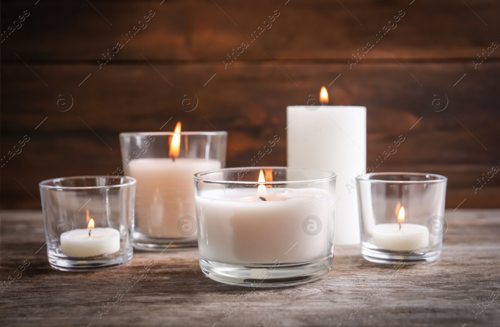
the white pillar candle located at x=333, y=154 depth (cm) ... 53.6
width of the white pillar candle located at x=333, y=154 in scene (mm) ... 64
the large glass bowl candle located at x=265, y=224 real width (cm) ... 8.8
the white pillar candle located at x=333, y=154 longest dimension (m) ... 0.113
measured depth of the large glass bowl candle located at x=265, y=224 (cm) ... 43.7
